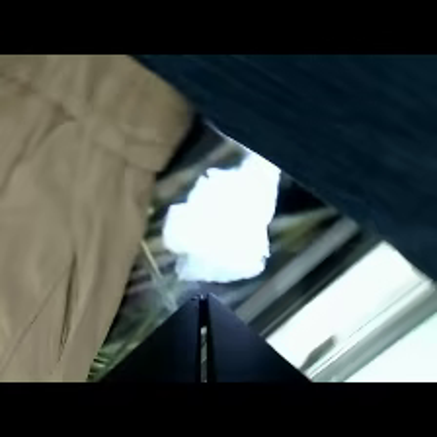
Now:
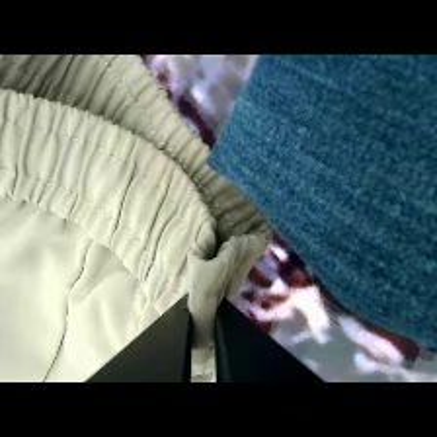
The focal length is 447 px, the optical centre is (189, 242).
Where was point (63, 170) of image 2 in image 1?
out of view
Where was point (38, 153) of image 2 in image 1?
out of view
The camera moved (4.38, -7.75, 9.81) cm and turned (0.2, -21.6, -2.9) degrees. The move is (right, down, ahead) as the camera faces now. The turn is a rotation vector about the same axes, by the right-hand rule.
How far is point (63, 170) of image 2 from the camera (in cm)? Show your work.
Same point in image 1: out of view, so can't triangulate
Depth by eye ≈ 18.9 cm
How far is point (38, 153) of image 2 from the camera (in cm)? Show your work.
Same point in image 1: out of view, so can't triangulate
Depth by eye ≈ 19.1 cm
